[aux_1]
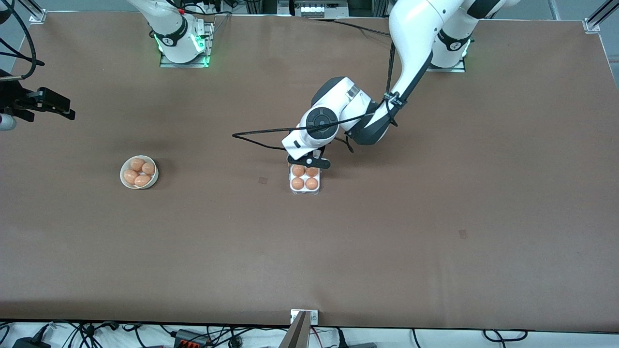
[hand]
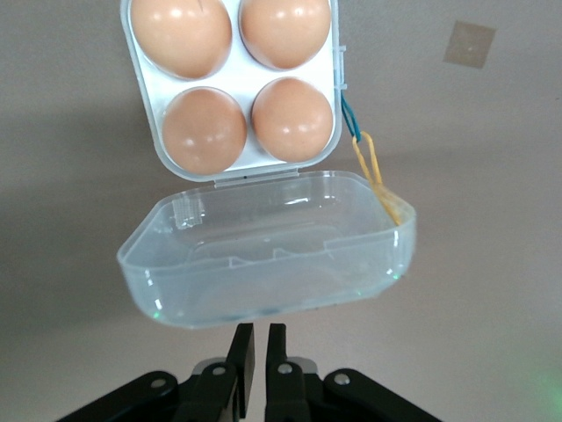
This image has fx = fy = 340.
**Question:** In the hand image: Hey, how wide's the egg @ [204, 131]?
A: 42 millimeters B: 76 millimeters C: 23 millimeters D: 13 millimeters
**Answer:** A

